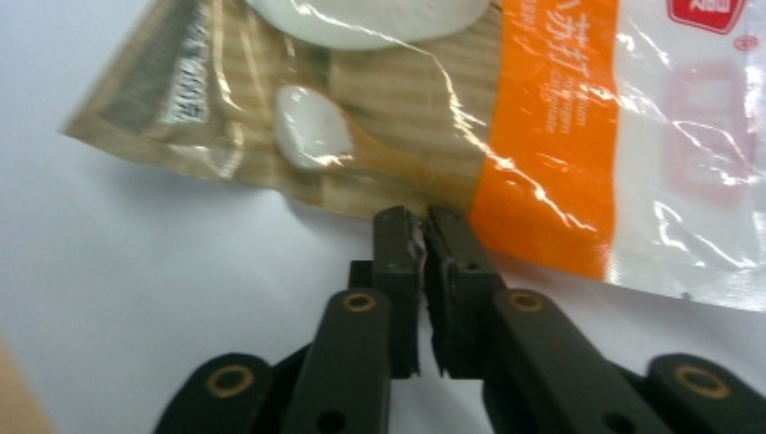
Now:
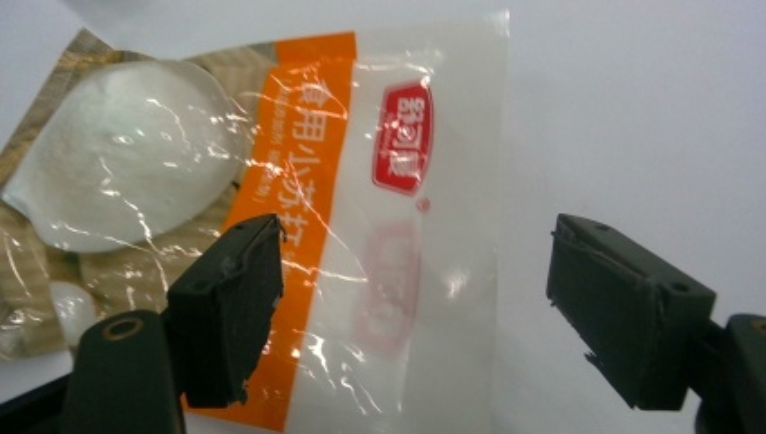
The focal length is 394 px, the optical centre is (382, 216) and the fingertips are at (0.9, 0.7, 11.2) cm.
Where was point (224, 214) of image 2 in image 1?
[498, 32]
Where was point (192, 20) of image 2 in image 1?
out of view
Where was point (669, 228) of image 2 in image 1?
out of view
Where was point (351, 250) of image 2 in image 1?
[647, 91]
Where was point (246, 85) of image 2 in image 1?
out of view
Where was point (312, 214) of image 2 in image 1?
[590, 51]
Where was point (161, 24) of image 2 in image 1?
out of view
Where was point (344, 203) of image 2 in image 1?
[633, 38]
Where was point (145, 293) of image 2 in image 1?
[423, 106]
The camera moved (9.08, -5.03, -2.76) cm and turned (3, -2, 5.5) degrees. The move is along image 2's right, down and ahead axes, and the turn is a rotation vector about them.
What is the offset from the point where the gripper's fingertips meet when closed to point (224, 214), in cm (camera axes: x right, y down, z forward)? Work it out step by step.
Match in image 1: (498, 32)
Lens distortion: small
With the camera's turn undone = (498, 32) rotated by (-3, 2, -5.5) degrees = (493, 44)
Parallax in x = 493 - 224 = 269 px
Pixels from centre = 493 - 382 = 111 px
Depth = (focal length · move right - pixels from centre · move ahead) / parallax = (394 · 9.08 - 111 · (-2.76)) / 269 = (3577.52 - (-306.36)) / 269 = 3883.88 / 269 = 14.4 cm
Right of the camera = (x - centre x) · depth / focal length = (224 - 382) · 14.4 / 394 = -5.8 cm
Down from the camera = (y - centre y) · depth / focal length = (214 - 216) · 14.4 / 394 = -0.1 cm
From the fingertips = (right, down, depth) - fingertips = (-5.8, -0.1, 14.4) - (0.9, 0.7, 11.2) = (-6.7, -0.8, 3.2) cm
Between the fingers? no
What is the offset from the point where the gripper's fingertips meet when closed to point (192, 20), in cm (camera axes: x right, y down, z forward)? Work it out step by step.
Match in image 1: out of view, so can't triangulate
Estimated depth ≈ 21.9 cm
Right of the camera ≈ -10.7 cm
Down from the camera ≈ -11.0 cm
From the fingertips = (right, down, depth) - fingertips = (-10.7, -11.0, 21.9) - (0.9, 0.7, 11.2) = (-11.6, -11.7, 10.7) cm
Between the fingers? no
